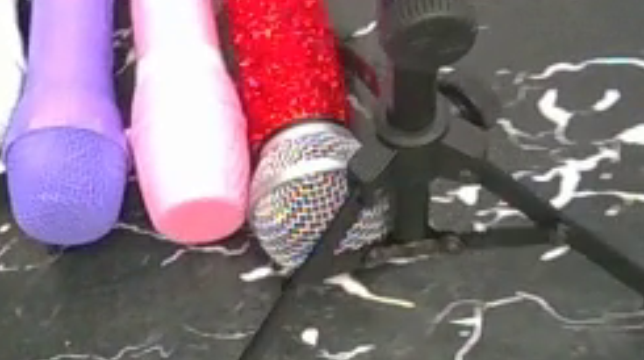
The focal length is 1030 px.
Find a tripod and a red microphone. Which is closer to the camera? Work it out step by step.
Tripod: pixel (432, 127), depth ≈ 29.8 cm
Red microphone: pixel (293, 85), depth ≈ 37.1 cm
Compare the depths: 29.8 < 37.1
Closer: tripod
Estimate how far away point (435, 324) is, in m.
0.38
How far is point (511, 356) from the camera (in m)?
0.37
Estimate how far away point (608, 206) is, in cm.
38.5
